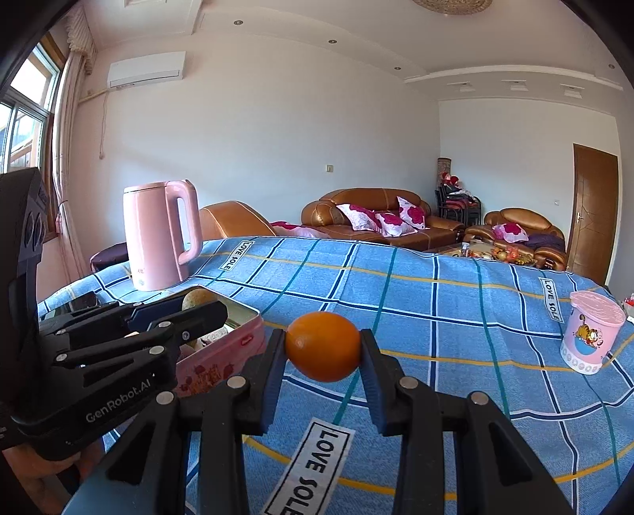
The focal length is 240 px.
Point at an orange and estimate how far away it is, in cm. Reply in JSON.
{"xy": [322, 344], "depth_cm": 10.2}
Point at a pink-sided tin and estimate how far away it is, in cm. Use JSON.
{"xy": [203, 369], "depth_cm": 19.2}
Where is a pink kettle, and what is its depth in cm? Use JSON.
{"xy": [159, 258], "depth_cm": 40.8}
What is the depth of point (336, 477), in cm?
12.5
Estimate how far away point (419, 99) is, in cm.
316.8
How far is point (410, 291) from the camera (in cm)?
35.7
